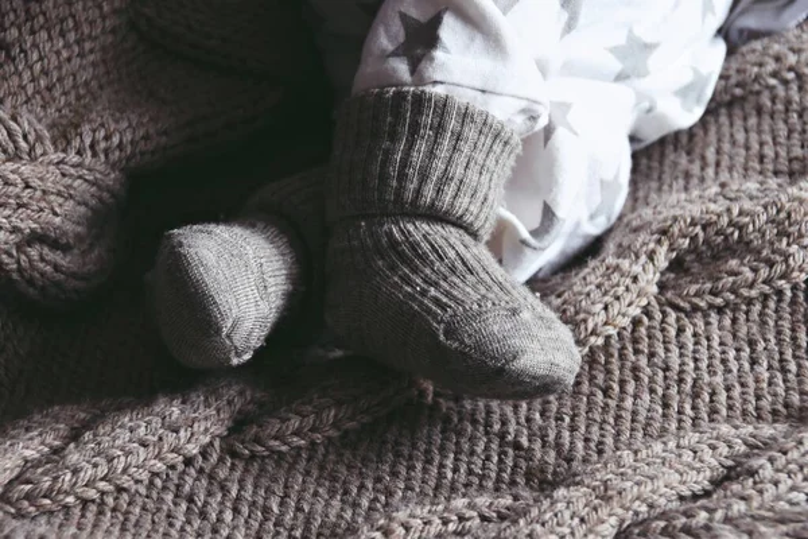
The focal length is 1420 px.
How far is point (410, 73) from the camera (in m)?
0.460
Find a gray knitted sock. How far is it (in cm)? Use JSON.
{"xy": [434, 248], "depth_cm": 45.4}
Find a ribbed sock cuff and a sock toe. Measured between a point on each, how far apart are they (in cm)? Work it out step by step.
Ribbed sock cuff: pixel (419, 159), depth ~ 45.6 cm
Sock toe: pixel (220, 291), depth ~ 43.8 cm
Difference across the image ~ 7.4 cm
Depth difference = 45.6 - 43.8 = 1.8 cm
Total distance = sqrt(difference across the image**2 + depth difference**2) = sqrt(7.4**2 + 1.8**2) = 7.6 cm
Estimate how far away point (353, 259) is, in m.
0.459
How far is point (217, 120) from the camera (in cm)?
50.1
